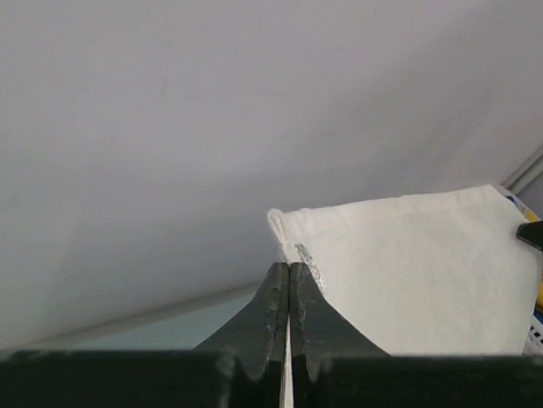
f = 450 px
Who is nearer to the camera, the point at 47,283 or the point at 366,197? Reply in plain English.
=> Going with the point at 47,283.
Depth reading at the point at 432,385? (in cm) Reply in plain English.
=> The depth is 3.2 cm.
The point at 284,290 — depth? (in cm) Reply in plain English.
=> Looks like 11.8 cm.
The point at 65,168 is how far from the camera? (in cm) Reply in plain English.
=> Roughly 26.0 cm.
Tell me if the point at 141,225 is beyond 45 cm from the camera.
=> no
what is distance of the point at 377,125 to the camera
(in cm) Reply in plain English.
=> I'd estimate 40.1 cm.
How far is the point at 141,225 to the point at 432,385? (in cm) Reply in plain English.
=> 32.2 cm or so.
